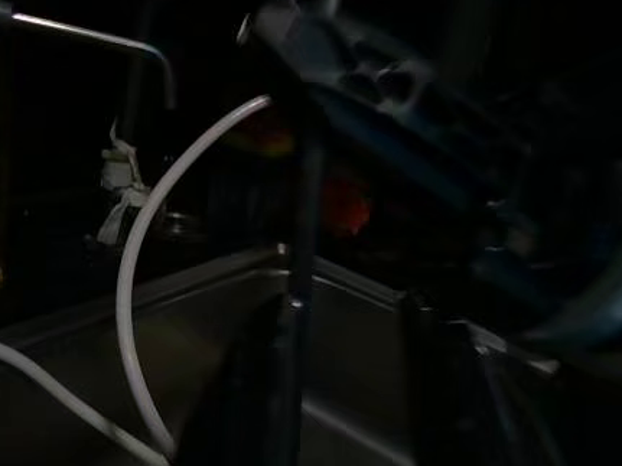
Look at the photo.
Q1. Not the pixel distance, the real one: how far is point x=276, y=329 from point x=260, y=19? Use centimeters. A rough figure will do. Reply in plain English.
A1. 6cm

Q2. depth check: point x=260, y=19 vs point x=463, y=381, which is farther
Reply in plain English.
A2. Point x=260, y=19, by depth.

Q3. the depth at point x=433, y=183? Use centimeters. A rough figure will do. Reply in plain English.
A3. Somewhere near 12cm.

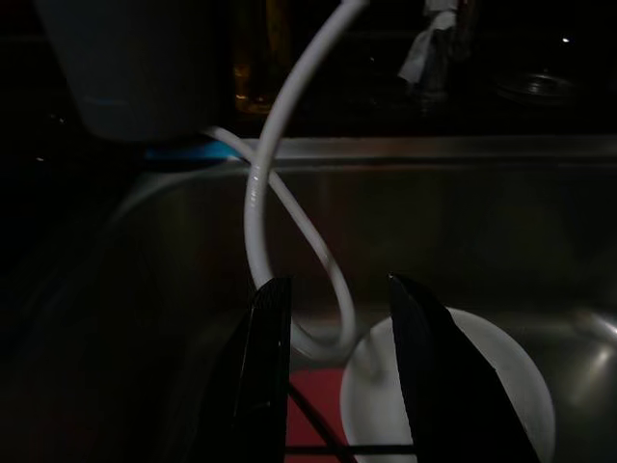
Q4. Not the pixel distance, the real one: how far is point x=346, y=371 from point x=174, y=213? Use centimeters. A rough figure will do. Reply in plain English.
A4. 19cm

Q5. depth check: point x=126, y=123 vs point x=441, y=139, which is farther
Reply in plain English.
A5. Point x=441, y=139, by depth.

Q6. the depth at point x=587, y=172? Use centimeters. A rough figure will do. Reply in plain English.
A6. Somewhere near 33cm.

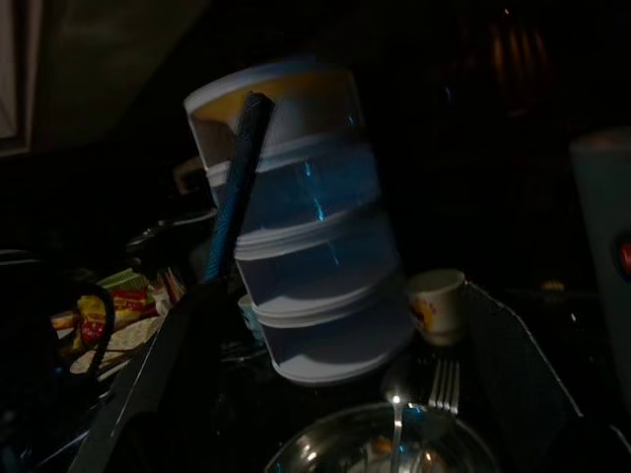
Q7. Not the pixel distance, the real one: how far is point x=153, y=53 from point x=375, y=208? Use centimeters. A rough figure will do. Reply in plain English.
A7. 55cm

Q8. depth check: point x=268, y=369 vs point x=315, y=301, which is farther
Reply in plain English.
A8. Point x=268, y=369, by depth.

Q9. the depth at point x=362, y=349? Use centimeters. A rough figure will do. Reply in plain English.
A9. Somewhere near 52cm.

